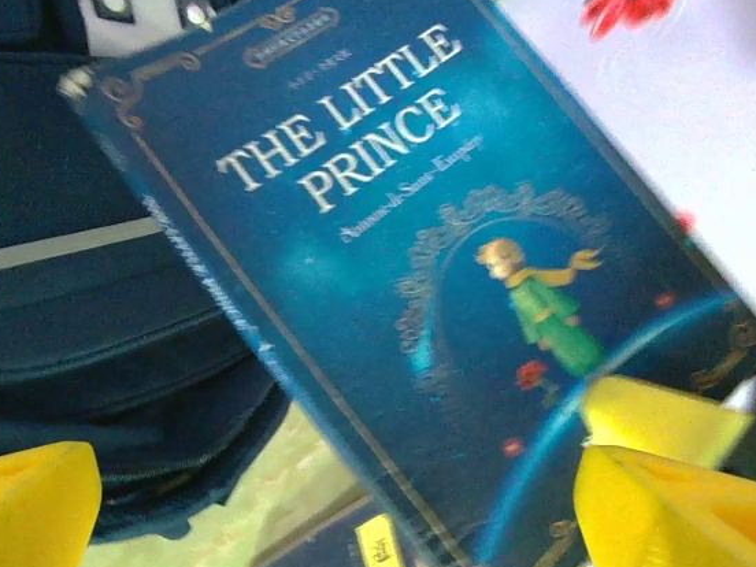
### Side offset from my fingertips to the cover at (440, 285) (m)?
right: 0.033 m

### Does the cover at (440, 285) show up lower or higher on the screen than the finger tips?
higher

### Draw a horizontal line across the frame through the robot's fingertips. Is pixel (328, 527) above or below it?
below

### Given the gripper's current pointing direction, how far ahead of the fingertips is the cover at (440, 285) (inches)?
3.3 in

